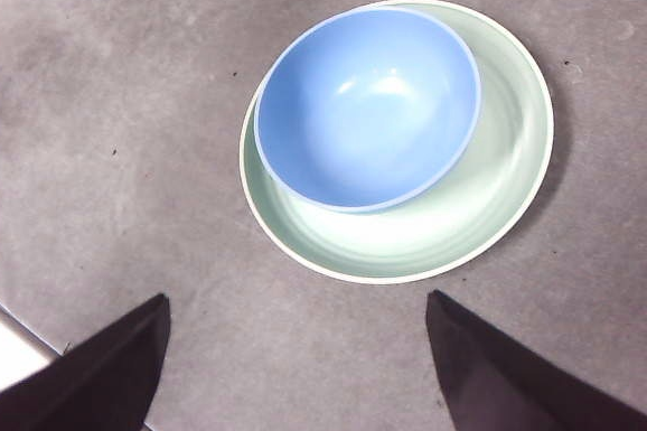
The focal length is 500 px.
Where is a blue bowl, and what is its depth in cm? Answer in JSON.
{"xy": [367, 105], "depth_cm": 36.9}
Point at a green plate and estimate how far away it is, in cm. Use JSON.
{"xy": [490, 189], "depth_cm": 31.4}
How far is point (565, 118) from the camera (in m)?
0.32
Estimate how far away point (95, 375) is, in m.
0.09
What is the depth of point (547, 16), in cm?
34.8
